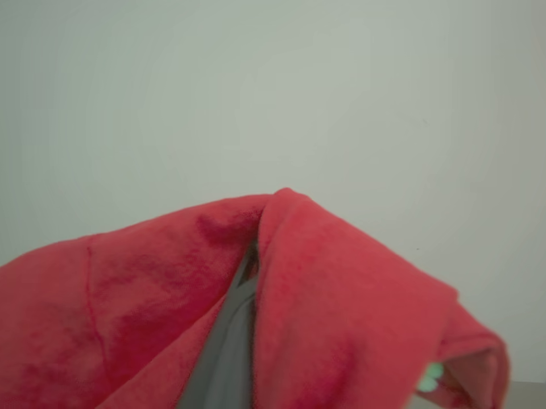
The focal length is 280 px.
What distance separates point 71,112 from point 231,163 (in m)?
0.31

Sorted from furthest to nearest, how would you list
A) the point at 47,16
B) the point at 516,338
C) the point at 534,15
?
the point at 516,338, the point at 534,15, the point at 47,16

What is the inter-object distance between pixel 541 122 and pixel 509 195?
19.6cm

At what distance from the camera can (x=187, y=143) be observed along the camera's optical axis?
0.55 m

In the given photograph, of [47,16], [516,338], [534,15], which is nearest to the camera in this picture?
[47,16]

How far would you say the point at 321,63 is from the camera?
0.55 metres

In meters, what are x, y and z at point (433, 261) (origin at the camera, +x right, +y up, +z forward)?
(0.421, -0.150, 0.724)

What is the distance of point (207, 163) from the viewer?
56.8 cm

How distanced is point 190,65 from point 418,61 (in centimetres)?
47.0

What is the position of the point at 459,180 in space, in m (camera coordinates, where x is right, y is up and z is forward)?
(0.459, 0.058, 0.674)

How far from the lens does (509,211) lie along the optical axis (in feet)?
2.39

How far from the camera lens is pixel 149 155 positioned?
54.5 cm

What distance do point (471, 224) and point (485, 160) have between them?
0.17 m

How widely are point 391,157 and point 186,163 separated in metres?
0.45

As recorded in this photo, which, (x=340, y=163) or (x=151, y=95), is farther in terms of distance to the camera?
(x=340, y=163)

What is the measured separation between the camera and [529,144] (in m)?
0.68

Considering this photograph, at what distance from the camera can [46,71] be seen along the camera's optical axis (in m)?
0.48

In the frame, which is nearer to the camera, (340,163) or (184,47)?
(184,47)

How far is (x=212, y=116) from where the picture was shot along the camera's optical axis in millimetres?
546

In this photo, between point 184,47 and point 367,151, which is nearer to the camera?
point 184,47

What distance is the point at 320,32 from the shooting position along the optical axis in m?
0.53

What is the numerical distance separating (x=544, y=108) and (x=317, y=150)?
0.60 m

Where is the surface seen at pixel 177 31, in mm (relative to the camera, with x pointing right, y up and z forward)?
(-173, 312, 493)
